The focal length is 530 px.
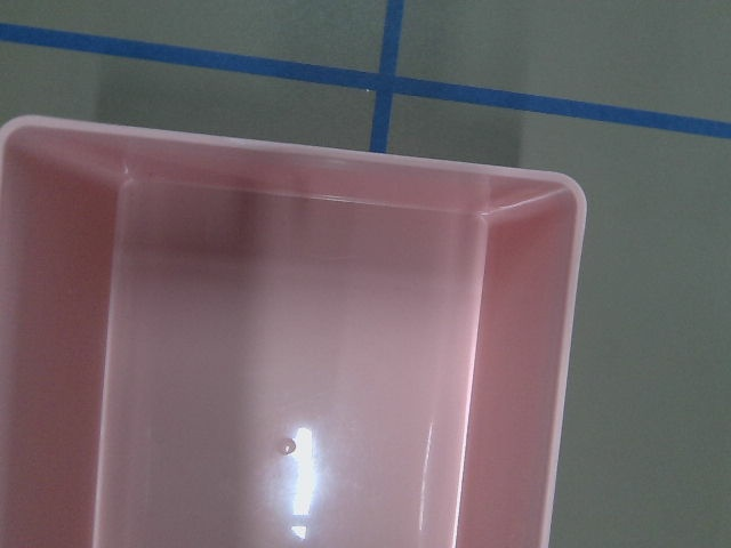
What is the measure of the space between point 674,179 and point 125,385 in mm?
363

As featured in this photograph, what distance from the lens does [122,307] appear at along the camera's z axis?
31.2cm

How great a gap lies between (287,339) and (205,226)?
0.274 ft

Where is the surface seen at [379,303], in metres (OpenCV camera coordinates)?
(0.008, 0.019, 0.323)

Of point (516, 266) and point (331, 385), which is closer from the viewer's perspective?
point (516, 266)

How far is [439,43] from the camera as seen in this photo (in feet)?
1.05

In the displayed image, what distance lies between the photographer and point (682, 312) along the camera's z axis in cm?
34.0

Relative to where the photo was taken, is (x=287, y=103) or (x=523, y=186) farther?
(x=287, y=103)

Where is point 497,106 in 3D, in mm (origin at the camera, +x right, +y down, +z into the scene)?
(80, -102, 325)

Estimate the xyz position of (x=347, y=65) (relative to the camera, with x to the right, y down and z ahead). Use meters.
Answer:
(-0.012, -0.124, 0.318)

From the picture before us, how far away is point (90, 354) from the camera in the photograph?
0.30 meters

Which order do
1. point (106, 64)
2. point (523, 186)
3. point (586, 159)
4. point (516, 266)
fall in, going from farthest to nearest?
point (586, 159) → point (106, 64) → point (516, 266) → point (523, 186)

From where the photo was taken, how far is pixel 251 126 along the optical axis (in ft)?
1.03

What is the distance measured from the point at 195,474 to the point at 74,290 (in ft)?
0.43

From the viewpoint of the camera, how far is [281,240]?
31.7cm

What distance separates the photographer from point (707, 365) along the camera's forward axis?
34.3 centimetres

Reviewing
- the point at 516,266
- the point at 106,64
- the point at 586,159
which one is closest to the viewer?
the point at 516,266

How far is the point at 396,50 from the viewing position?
31.9 cm

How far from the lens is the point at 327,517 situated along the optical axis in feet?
1.07

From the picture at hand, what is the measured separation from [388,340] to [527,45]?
0.20m

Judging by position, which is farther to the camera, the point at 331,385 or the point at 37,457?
the point at 331,385

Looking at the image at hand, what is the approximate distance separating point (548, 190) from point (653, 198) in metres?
0.14

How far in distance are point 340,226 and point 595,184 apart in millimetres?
162
